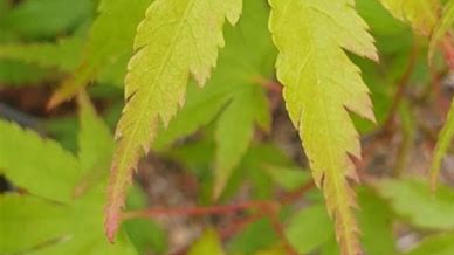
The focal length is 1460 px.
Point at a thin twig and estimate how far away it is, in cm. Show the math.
Position in the image: (197, 209)
Endpoints: (122, 216), (275, 202)
Size in pixels = sqrt((275 - 122)^2 + (216 - 202)^2) = 154 px
True size ≈ 3.0 cm
Depth = focal length * true size / size in pixels = 1460 * 3.0 / 154 = 28.4 cm
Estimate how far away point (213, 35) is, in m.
0.22
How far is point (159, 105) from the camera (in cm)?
21.5
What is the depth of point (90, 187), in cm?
27.1
